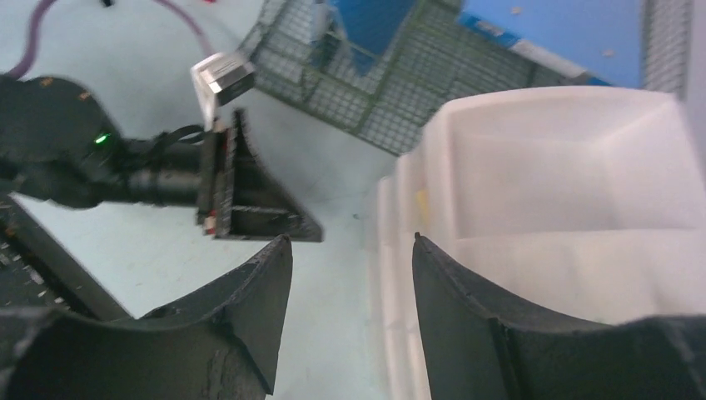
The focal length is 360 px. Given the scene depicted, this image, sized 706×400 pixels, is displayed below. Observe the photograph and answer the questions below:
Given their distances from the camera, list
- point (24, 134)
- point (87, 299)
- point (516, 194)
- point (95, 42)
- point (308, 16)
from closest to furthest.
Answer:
point (24, 134)
point (516, 194)
point (87, 299)
point (95, 42)
point (308, 16)

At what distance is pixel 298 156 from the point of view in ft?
1.517

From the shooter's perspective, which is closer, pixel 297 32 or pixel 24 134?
pixel 24 134

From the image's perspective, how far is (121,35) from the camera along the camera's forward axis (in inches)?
17.99

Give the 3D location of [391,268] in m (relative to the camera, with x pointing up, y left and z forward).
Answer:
(-0.068, -0.035, 0.357)

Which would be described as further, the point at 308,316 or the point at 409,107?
the point at 409,107

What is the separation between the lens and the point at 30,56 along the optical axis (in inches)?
16.75

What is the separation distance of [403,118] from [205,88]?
29.0 centimetres

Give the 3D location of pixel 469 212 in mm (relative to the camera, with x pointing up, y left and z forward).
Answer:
(-9, -80, 251)

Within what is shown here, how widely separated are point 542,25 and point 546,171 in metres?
0.124

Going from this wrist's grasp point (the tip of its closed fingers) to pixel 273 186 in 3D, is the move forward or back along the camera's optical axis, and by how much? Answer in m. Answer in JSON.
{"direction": "forward", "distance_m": 0.131}

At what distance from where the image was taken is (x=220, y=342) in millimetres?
67

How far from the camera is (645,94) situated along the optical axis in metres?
0.250

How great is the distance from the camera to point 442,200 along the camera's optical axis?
24.0 centimetres

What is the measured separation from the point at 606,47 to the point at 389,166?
262 mm

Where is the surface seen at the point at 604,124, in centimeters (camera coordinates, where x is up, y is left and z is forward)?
(5.7, -18.8, 26.8)

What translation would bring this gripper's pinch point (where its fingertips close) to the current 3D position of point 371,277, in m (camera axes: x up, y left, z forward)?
(-0.075, -0.020, 0.276)

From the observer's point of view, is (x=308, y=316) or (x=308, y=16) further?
(x=308, y=16)

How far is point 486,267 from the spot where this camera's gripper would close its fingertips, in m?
0.105

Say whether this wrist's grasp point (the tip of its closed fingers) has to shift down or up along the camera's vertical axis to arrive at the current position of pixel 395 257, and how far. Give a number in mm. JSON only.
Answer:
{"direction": "down", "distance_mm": 38}

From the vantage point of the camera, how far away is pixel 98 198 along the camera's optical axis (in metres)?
0.280

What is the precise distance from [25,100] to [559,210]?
357mm

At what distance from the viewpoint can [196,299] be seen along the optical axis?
0.083 m

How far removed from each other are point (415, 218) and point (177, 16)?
0.434 metres

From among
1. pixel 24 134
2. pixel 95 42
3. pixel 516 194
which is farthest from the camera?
pixel 95 42

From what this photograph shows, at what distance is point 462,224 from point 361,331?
0.231 m

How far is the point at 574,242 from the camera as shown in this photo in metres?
0.215
